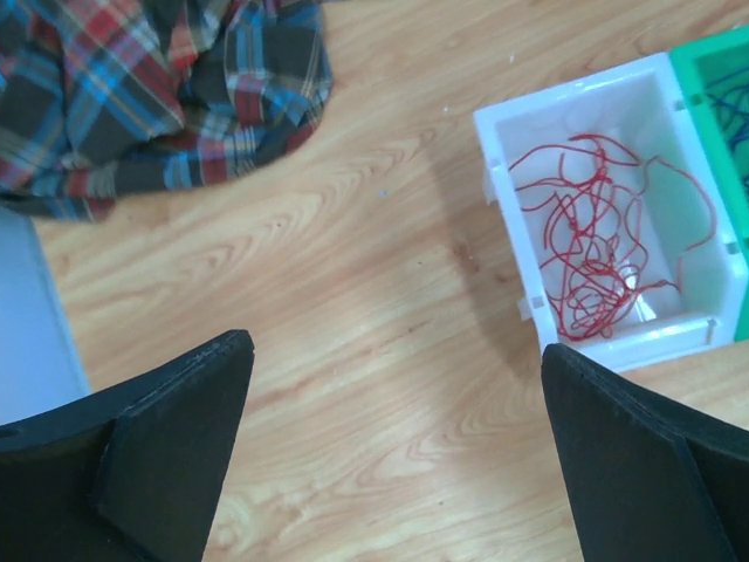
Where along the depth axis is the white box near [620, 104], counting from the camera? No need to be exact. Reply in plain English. I'd estimate 32 centimetres.
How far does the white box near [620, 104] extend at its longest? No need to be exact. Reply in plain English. I'd say 18 centimetres.
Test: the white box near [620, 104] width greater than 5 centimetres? Yes.
